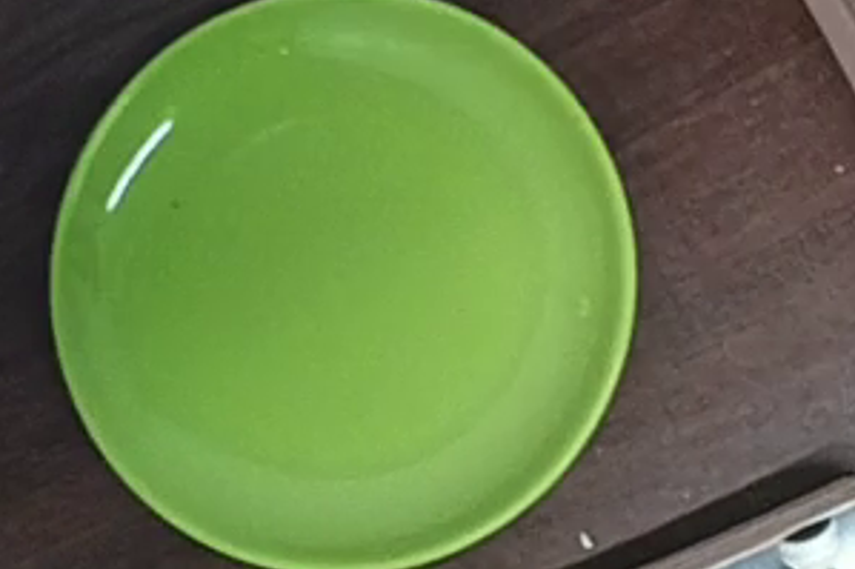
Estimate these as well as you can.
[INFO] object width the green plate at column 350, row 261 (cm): 15.0
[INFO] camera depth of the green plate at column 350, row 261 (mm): 252
